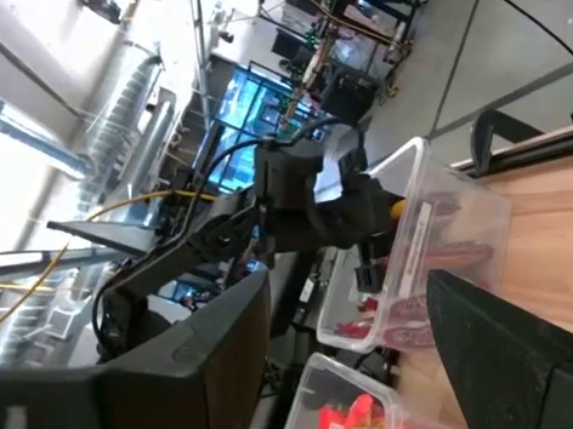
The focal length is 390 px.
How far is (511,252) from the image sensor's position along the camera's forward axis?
0.445 meters

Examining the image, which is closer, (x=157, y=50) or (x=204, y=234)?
(x=204, y=234)

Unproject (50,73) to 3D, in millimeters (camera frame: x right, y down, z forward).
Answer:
(-2120, -1277, 3701)

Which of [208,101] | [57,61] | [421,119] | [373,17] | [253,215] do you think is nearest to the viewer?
[253,215]

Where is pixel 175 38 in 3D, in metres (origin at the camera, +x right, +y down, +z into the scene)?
(-1.319, -2.119, 4.823)

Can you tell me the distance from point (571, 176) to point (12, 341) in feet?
16.820

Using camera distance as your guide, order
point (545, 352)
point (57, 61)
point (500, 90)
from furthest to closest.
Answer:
point (57, 61)
point (500, 90)
point (545, 352)

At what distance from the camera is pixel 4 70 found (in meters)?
3.210

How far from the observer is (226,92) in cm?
524.7

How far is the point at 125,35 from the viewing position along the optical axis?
14.762ft

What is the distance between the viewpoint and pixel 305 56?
16.573 ft

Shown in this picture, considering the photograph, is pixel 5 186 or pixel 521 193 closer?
pixel 521 193

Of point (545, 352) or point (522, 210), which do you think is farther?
point (522, 210)

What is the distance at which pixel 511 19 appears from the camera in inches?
92.58

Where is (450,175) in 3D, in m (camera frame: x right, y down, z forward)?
(0.197, -0.047, 0.455)

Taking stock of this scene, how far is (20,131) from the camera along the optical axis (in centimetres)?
316.9

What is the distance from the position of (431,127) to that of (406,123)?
599mm

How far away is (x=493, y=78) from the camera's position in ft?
7.551

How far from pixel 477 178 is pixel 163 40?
4965 millimetres

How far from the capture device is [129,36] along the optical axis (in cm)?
450.8

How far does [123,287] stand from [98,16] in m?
4.238

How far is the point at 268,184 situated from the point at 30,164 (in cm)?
402.7

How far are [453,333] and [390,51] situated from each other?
194.79 inches
